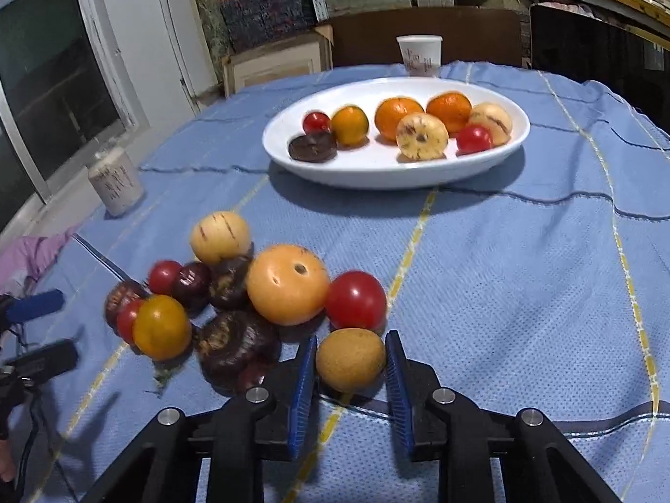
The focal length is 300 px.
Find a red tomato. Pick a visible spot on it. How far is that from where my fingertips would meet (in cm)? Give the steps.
Where the fingertips would meet: pixel (354, 346), depth ≈ 12.9 cm
Red tomato: pixel (356, 300), depth ≈ 13.1 cm
Forward = object depth - fingertip depth = 13.1 - 12.9 = 0.2 cm
Right of the fingertips ≈ 0.1 cm
Down from the fingertips ≈ -2.1 cm
Straight-line distance = sqrt(forward^2 + right^2 + down^2) = sqrt(0.2^2 + 0.1^2 + (-2.1)^2) = 2.1 cm
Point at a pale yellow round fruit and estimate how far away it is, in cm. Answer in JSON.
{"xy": [219, 237], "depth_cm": 17.1}
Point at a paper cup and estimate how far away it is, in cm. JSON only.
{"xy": [420, 51], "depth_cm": 36.1}
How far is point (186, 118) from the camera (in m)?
1.23
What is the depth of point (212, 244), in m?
0.17
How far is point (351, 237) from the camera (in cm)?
19.4
